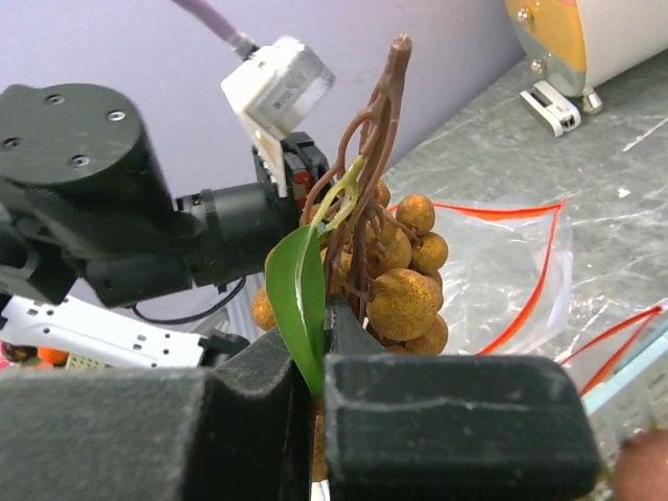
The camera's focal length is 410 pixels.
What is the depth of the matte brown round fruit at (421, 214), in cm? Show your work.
Physical size ≈ 1.9 cm
Edges: (401, 201), (433, 223)
Size in the image = √((433 - 401)² + (223 - 201)²) = 39 px
Depth = focal length × physical size / size in the image = 410 × 1.9 / 39 = 20.0 cm
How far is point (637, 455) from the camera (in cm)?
25.0
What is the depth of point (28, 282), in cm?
21.0
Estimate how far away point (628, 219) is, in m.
0.440
